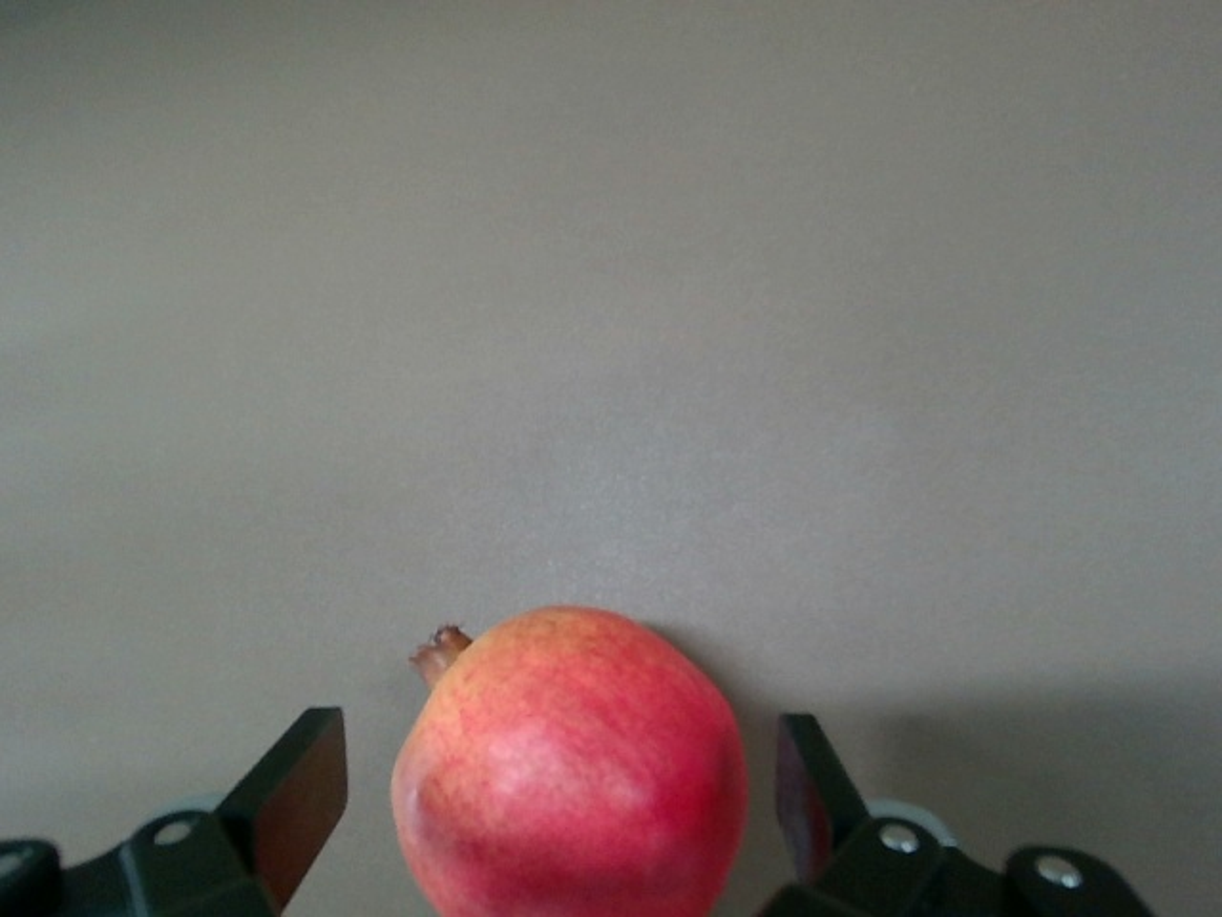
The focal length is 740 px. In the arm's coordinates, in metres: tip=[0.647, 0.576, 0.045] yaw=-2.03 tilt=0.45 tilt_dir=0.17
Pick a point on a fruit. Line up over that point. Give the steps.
Fruit: at (569, 765)
Going straight down, the gripper lands at: (567, 730)
Gap right in the picture ≈ 0.008 m
Gap up in the picture ≈ -0.004 m
Picture right, in the arm's axes = (cos(yaw), sin(yaw)) = (cos(-2.03), sin(-2.03)) = (-0.443, -0.896)
Picture up, in the arm's axes = (-sin(yaw), cos(yaw)) = (0.896, -0.443)
Move = gap right × picture right + gap up × picture up = 0.008 × (-0.443, -0.896) + (-0.004) × (0.896, -0.443) = (-0.007, -0.005) m
Target = tip + move = (0.647, 0.576) + (-0.007, -0.005) = (0.640, 0.571) m
Length of the move = √((-0.007)² + (-0.005)²) = 0.009 m
Lined up before moving (within 0.02 m)? 0.009 < 0.02, so yes
